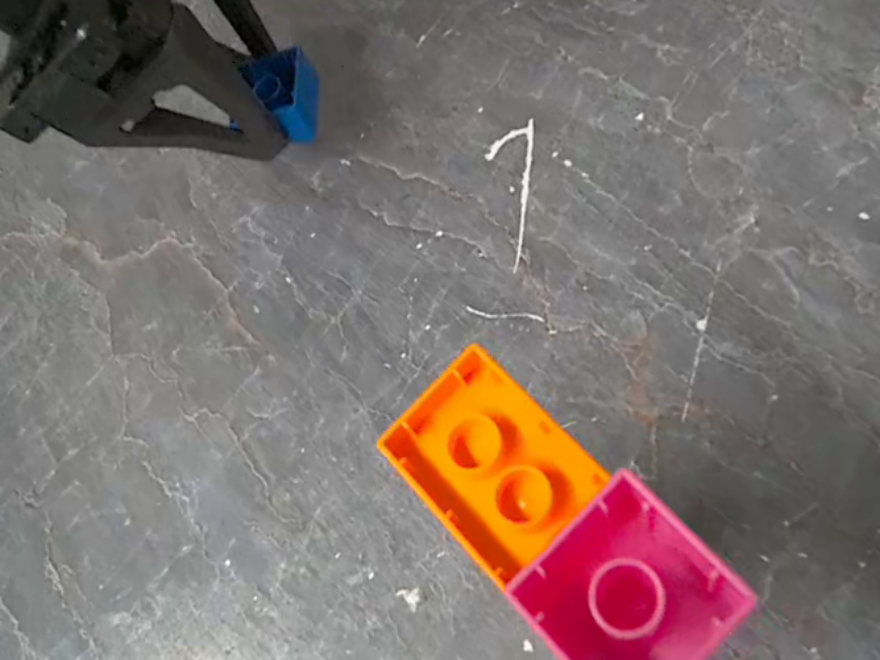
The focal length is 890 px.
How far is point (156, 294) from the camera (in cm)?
41.0
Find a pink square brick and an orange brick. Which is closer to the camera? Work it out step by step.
Pink square brick: at (627, 594), depth ≈ 16.0 cm
Orange brick: at (495, 468), depth ≈ 19.3 cm
Compare the depths: 16.0 < 19.3
Answer: pink square brick
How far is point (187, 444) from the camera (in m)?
0.375
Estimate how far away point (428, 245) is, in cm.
37.5
